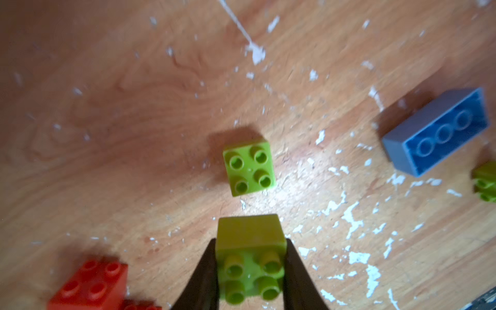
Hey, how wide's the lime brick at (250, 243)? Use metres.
0.031

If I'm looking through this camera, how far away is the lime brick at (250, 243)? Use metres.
0.079

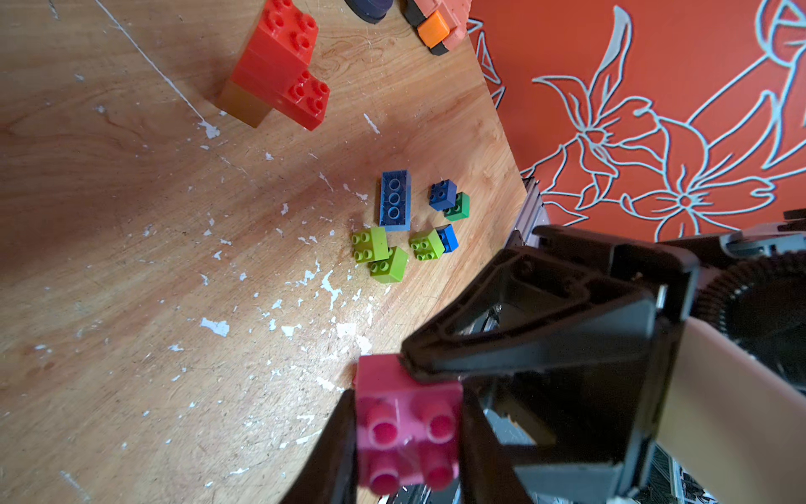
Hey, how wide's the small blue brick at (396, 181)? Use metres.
0.037

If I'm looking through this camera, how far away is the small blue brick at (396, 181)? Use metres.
0.327

